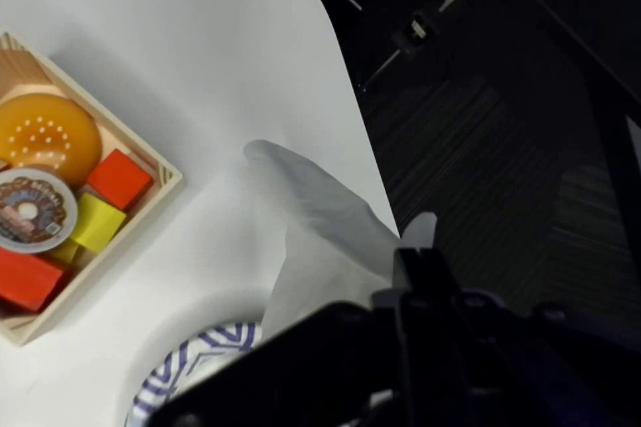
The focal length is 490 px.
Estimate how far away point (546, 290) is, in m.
1.35
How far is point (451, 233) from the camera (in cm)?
127.5
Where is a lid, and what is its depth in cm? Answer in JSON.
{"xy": [27, 201], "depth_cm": 27.5}
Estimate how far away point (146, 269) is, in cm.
34.8
